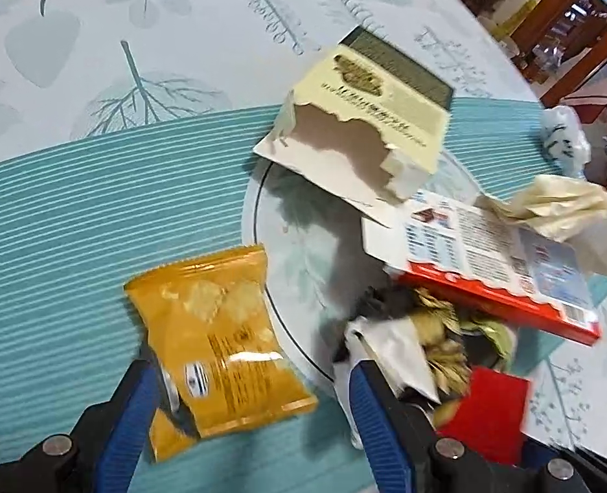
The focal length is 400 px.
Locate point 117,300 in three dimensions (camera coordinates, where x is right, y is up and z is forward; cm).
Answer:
(-8.6, -2.5, 17.0)

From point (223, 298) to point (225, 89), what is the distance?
0.145m

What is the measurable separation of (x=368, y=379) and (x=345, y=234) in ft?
0.428

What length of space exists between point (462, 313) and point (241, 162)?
0.147m

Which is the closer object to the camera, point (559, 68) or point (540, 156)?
point (540, 156)

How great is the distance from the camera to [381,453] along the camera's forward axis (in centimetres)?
8.5

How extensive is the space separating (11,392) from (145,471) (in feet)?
0.235

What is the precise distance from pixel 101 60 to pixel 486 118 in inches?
12.92

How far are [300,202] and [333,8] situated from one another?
0.741ft

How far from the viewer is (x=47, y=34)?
0.214 metres

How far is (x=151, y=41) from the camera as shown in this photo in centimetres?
23.9

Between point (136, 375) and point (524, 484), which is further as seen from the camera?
point (136, 375)

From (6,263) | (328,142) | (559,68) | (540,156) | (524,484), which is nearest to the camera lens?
(524,484)

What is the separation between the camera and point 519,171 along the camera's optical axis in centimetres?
32.5

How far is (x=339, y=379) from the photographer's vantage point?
183mm

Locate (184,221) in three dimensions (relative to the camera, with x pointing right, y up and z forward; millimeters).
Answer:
(-60, 13, 197)

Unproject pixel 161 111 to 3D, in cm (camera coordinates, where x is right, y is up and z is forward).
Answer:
(-8.2, 8.2, 21.9)

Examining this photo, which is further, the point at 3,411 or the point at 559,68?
the point at 559,68

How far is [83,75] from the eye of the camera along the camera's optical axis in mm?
211

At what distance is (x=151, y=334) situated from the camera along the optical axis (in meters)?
0.152

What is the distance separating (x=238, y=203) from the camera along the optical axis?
0.212 meters

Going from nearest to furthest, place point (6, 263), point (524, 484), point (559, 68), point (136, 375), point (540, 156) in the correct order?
point (524, 484) → point (136, 375) → point (6, 263) → point (540, 156) → point (559, 68)

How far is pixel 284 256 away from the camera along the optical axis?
20.9cm
